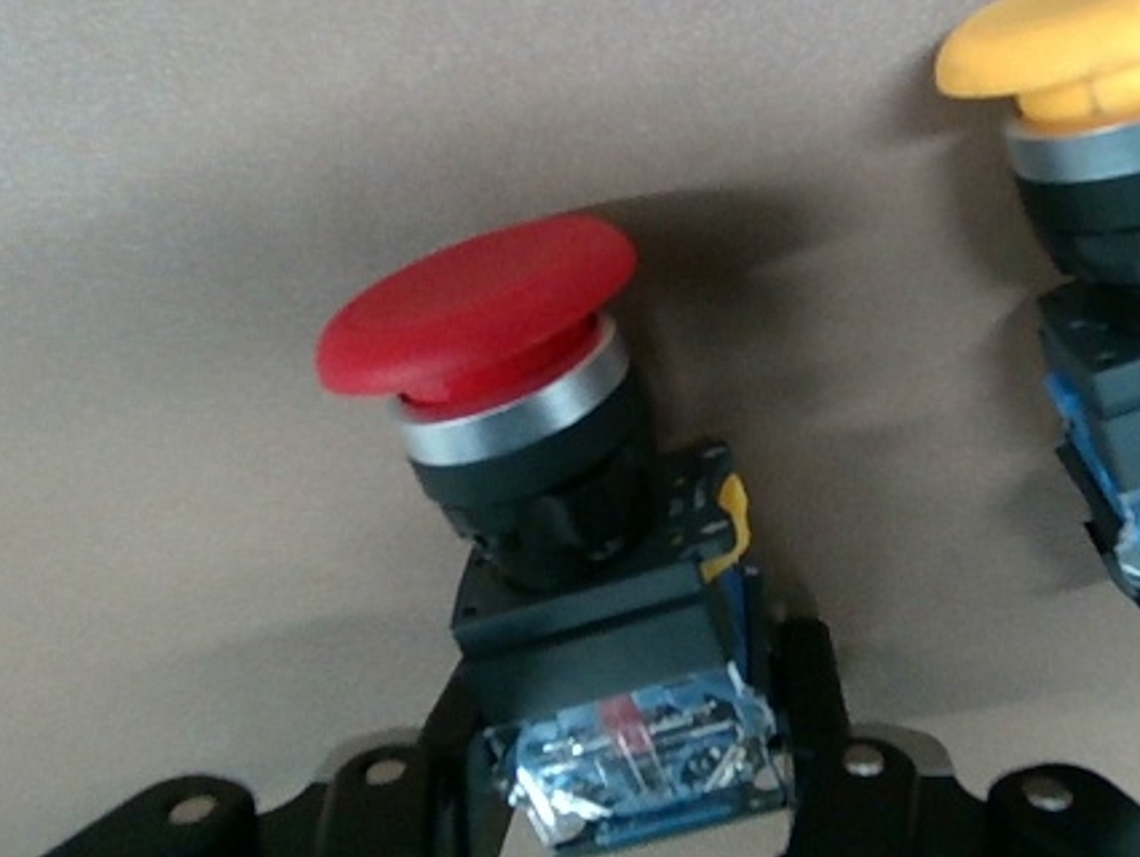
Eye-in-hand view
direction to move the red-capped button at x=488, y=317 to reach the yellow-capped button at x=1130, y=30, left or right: right
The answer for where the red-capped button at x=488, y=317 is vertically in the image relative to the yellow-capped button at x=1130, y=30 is down.
